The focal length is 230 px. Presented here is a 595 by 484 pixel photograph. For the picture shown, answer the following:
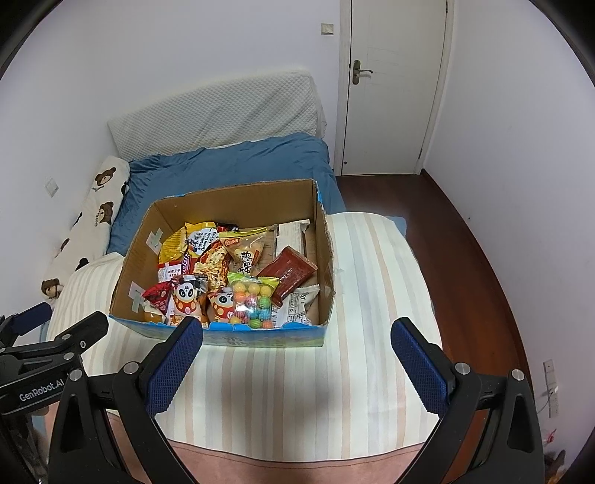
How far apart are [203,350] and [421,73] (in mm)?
1987

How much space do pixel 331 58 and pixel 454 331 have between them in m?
1.828

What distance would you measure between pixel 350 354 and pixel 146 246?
0.407 m

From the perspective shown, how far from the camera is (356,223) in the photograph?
45.6 centimetres

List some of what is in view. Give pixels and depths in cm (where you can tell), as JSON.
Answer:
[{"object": "door", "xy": [394, 86], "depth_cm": 122.8}, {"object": "dark red pack", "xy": [294, 272], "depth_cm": 35.2}, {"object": "striped blanket", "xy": [372, 298], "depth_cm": 35.2}, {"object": "open cardboard box", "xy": [324, 261]}]

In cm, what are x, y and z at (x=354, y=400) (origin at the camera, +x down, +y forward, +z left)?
(20.8, 26.6, -8.2)

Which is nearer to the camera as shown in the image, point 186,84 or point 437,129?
point 186,84

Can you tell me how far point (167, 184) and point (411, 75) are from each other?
5.995 feet

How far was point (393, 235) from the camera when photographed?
0.446 meters

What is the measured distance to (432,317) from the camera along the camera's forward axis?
31.4cm

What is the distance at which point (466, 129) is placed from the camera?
1154mm

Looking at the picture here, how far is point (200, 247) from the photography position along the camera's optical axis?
39.8cm

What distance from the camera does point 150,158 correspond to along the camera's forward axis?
4.241 feet

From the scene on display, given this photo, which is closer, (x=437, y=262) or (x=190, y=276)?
(x=190, y=276)

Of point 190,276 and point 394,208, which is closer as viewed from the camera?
point 190,276

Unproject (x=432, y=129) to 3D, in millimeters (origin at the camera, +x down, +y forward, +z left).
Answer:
(-1058, 1511, -1172)

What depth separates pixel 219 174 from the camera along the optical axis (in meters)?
1.181

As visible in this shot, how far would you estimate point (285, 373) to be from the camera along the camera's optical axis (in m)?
0.299
